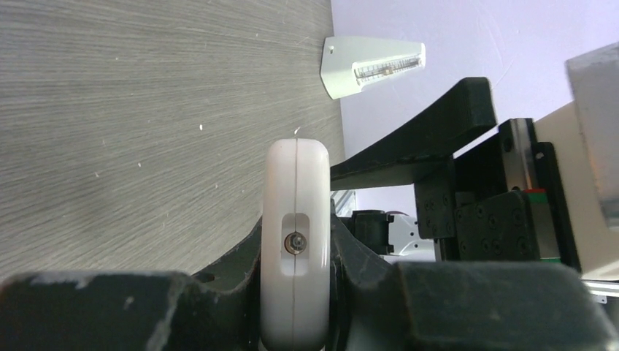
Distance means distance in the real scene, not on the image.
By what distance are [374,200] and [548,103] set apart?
17.81 inches

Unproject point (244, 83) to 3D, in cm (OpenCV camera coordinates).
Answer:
(-7.9, -11.2, 38.2)

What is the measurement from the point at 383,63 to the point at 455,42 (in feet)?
0.667

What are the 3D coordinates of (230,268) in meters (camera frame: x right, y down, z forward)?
(-0.020, 0.023, 0.079)

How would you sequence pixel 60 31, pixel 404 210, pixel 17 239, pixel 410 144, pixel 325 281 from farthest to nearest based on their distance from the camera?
pixel 404 210 → pixel 60 31 → pixel 17 239 → pixel 410 144 → pixel 325 281

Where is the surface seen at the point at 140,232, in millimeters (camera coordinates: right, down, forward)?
(-131, 44, 243)

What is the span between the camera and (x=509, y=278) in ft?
0.111

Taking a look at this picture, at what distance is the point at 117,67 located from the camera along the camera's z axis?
227 mm

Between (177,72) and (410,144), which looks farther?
(177,72)

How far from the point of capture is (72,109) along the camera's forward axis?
0.198m

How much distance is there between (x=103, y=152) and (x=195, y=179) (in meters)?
0.093

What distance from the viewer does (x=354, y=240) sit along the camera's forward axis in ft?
0.329

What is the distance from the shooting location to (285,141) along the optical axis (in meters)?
0.084

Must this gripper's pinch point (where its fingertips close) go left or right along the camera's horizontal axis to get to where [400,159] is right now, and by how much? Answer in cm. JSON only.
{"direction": "right", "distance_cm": 4.8}

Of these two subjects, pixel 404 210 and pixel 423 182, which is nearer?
pixel 423 182

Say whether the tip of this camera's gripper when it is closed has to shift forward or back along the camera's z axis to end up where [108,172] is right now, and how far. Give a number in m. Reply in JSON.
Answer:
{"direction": "forward", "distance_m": 0.071}

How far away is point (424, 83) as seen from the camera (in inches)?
28.93

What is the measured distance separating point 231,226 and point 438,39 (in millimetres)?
626

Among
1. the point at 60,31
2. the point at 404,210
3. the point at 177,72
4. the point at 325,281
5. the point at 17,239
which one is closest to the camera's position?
the point at 325,281

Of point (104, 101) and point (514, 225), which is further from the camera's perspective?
point (104, 101)

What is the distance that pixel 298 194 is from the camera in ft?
0.266

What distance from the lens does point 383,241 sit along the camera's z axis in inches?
19.92

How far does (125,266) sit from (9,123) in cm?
11.7

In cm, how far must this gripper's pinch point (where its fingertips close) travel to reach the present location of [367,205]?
75.8

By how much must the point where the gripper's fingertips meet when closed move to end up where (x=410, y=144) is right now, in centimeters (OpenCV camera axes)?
(5.1, -3.3, 0.1)

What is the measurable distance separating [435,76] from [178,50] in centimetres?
61.2

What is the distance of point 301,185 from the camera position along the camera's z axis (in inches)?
3.21
